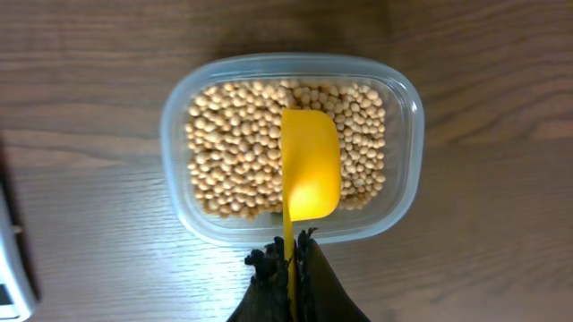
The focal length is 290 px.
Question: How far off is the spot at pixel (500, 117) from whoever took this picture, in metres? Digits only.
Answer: 0.268

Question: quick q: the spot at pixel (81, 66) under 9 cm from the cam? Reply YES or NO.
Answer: NO

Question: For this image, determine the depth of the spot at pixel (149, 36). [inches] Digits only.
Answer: 8.5

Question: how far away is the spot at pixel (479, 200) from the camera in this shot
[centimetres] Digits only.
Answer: 29.1

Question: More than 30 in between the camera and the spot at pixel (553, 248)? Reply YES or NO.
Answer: NO

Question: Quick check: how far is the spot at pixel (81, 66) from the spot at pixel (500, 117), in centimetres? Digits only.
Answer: 35.9

